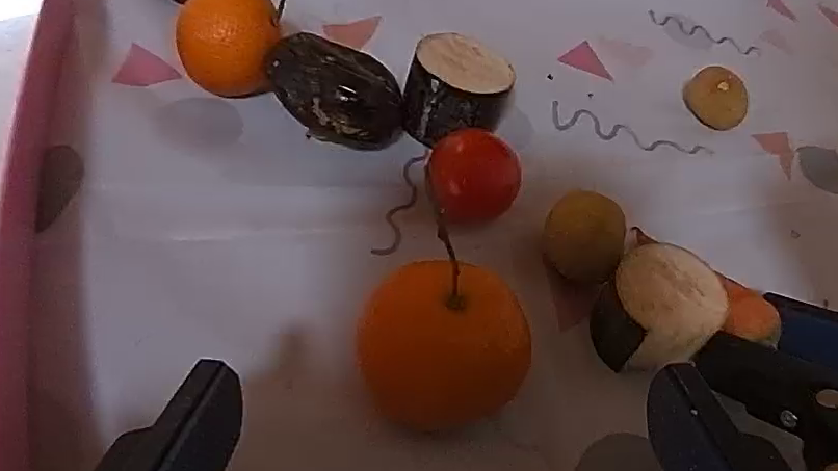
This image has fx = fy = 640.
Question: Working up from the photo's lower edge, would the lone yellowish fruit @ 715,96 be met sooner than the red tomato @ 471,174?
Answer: no

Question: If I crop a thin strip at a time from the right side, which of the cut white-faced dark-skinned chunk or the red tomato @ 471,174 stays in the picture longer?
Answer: the red tomato

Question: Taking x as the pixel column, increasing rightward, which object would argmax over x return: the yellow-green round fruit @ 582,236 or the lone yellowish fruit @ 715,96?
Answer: the lone yellowish fruit

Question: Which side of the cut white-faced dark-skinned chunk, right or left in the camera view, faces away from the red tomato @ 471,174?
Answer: right

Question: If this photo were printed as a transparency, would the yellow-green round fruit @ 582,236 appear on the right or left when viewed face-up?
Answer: right

